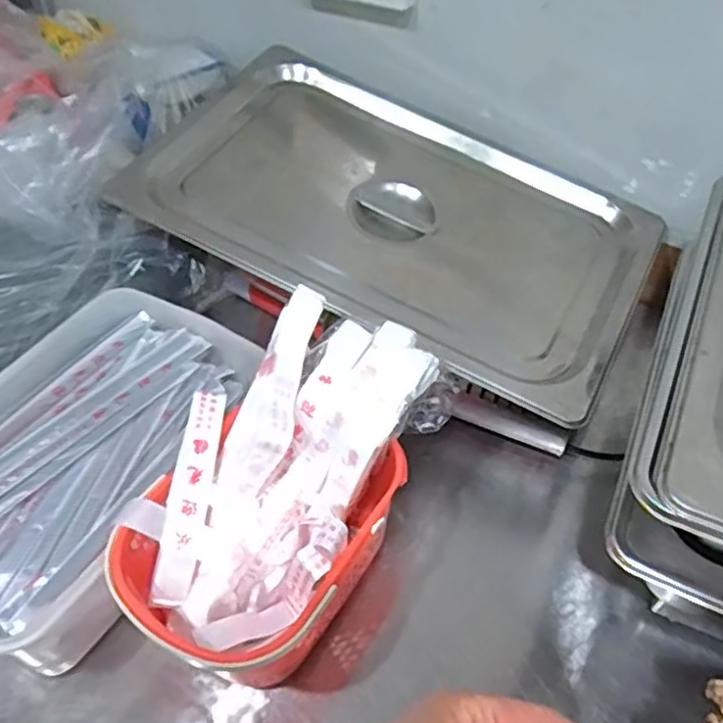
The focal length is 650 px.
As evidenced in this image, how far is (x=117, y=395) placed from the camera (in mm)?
622

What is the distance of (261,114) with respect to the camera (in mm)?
785

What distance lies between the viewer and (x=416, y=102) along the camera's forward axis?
80.7 cm

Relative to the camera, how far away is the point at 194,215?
69.0cm

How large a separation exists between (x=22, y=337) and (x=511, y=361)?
472 mm

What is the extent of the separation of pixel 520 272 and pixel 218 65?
50.7cm

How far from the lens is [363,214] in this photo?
2.329 feet

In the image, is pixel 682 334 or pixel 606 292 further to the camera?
pixel 606 292

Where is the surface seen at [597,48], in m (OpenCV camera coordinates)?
(0.247, -0.329, 0.688)

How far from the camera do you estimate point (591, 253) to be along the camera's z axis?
0.708m

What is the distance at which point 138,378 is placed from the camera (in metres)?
0.638

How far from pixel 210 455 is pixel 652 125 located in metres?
0.575

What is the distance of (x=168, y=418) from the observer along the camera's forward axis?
0.621 m

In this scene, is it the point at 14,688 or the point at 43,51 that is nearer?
the point at 14,688

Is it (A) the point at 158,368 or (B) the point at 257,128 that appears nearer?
(A) the point at 158,368

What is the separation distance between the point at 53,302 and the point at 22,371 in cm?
7.5

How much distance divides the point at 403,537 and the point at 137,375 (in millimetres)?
299

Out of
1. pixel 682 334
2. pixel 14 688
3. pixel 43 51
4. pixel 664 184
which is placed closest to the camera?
pixel 682 334

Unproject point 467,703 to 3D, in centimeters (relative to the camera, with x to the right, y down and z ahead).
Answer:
(4.3, 13.8, 26.4)

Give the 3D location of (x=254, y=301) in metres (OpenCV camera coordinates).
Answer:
(-0.130, -0.073, 0.794)

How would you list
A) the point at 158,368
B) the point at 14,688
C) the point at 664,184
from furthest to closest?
the point at 664,184 > the point at 158,368 > the point at 14,688

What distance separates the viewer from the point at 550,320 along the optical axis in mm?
648

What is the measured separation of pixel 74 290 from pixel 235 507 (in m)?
0.305
